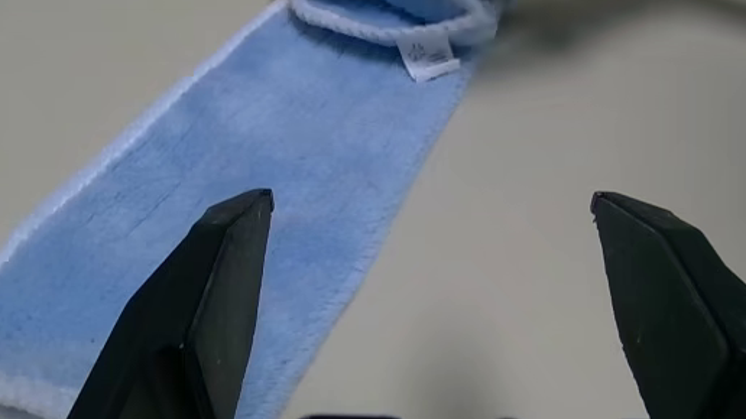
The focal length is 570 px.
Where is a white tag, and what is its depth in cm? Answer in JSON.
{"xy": [428, 58], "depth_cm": 27.1}
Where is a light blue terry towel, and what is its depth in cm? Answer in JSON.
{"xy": [302, 110], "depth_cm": 24.2}
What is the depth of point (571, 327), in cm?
19.3
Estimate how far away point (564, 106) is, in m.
0.27
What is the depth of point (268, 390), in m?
0.17
